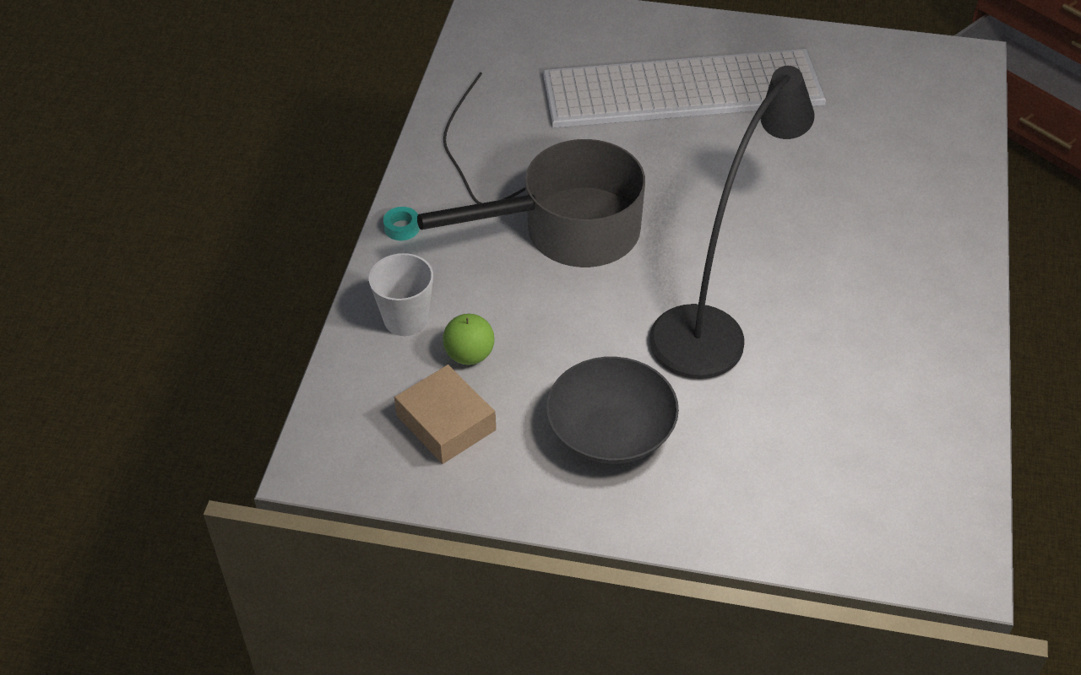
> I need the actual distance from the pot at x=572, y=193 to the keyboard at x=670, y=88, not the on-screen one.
approx. 0.28 m
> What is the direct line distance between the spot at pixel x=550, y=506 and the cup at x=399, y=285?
approx. 0.40 m
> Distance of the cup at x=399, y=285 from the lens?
approx. 2.01 m
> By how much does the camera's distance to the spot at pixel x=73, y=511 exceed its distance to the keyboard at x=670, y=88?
approx. 0.61 m
